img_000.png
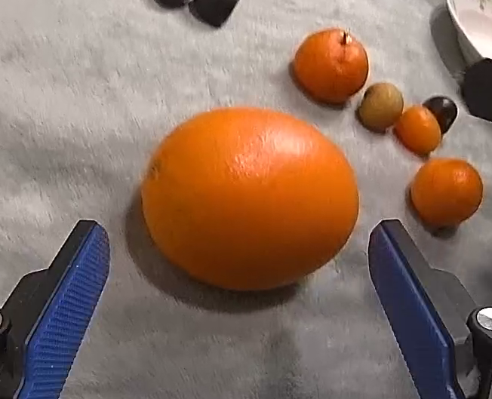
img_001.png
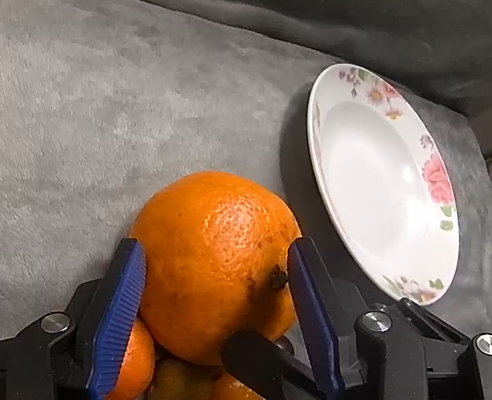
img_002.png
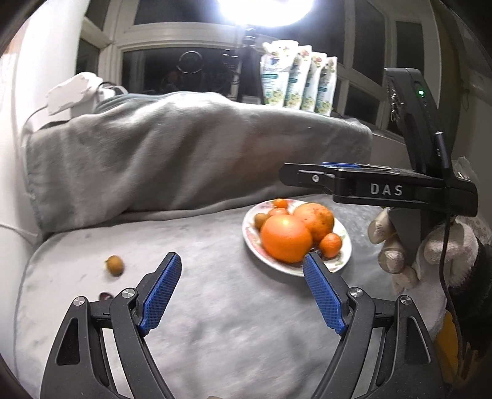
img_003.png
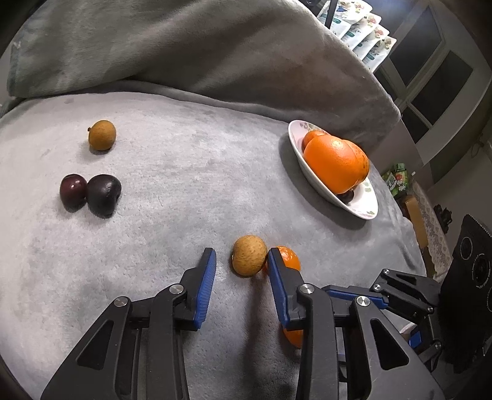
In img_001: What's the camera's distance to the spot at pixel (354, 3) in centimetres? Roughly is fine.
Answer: Looks like 27cm.
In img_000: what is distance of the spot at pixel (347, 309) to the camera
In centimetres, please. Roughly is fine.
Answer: Estimated at 18cm.
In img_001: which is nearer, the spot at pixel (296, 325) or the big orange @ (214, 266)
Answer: The nearer one is the big orange @ (214, 266).
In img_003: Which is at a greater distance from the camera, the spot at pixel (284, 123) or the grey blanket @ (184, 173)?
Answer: Looks like the spot at pixel (284, 123).
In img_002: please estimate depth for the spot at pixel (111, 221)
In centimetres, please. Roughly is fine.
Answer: It's about 29cm away.
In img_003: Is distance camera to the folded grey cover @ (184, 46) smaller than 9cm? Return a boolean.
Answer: false
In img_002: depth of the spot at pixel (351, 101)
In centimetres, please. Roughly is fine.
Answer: About 125cm.
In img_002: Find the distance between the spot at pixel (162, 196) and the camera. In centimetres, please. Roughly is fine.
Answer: It's roughly 32cm from the lens.
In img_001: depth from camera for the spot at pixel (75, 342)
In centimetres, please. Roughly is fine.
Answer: The depth is 8cm.
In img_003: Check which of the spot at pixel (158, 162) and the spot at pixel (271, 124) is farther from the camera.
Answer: The more distant is the spot at pixel (271, 124).
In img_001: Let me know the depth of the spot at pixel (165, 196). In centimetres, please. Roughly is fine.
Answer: Maybe 14cm.
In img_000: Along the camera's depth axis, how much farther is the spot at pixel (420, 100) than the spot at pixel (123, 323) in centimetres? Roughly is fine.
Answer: About 14cm.
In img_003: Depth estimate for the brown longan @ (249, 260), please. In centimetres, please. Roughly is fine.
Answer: The depth is 12cm.
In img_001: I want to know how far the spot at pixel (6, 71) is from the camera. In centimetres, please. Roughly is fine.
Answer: That's 15cm.
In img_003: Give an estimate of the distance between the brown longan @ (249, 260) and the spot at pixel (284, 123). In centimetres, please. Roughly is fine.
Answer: Best guess: 27cm.
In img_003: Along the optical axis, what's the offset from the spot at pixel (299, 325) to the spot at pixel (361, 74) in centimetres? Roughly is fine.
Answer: Approximately 18cm.
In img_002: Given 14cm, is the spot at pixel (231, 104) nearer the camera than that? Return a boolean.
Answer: false
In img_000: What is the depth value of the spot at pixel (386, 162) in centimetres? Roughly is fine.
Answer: 24cm or so.
